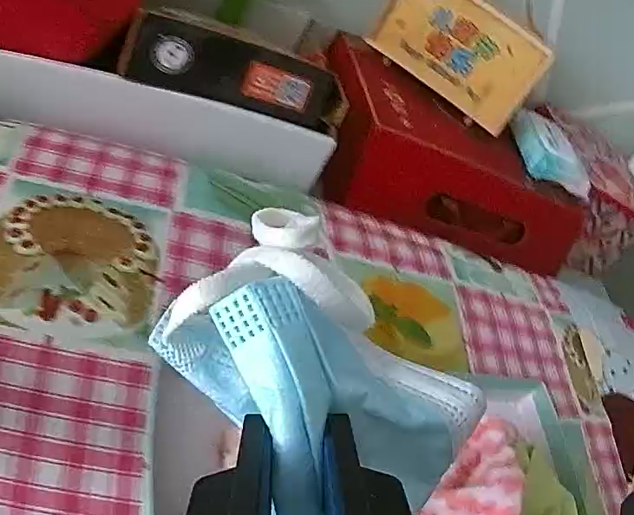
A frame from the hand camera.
Question: Looking at this photo, is pixel 13,429 or pixel 375,66 farther from where the picture was taken?
Answer: Pixel 375,66.

Question: Say how far pixel 199,179 is from pixel 504,301. [centimeters]
Answer: 29.6 centimeters.

Question: Pixel 504,301 is how far from the camera (centimeters)?
Answer: 48.0 centimeters.

